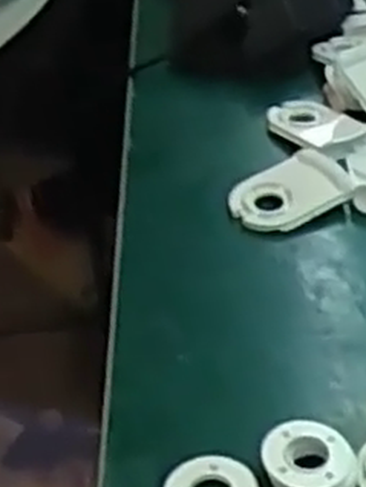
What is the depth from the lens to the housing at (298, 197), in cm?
71.9
